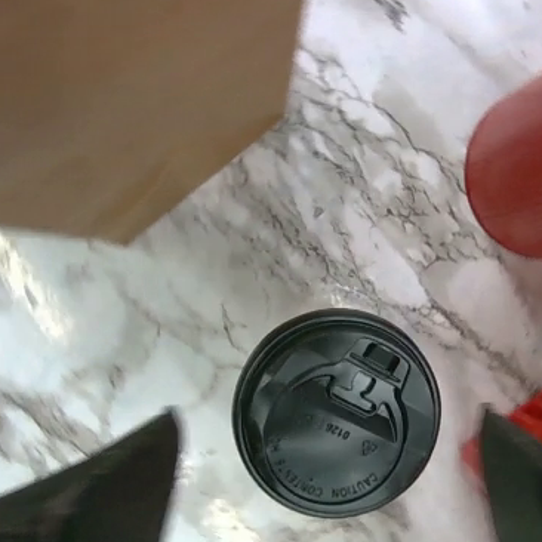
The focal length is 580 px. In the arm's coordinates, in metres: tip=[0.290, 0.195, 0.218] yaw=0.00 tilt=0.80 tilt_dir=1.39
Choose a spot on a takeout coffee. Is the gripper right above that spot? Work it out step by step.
Takeout coffee: at (336, 413)
Where the gripper would land: (298, 378)
Gap right in the image ≈ 0.016 m
Gap up in the image ≈ -0.016 m
Image right, in the arm's axes = (cos(yaw), sin(yaw)) = (cos(0.00), sin(0.00)) = (1.000, 0.000)
Image up, in the arm's axes = (-sin(yaw), cos(yaw)) = (0.000, 1.000)
Move = gap right * image right + gap up * image up = 0.016 * (1.000, 0.000) + (-0.016) * (0.000, 1.000) = (0.016, -0.016) m
Target = tip + move = (0.290, 0.195) + (0.016, -0.016) = (0.306, 0.179) m
Distance to move = sqrt(0.016^2 + (-0.016)^2) = 0.023 m
Lined up (within 0.02 m)? 0.023 >= 0.02, so no
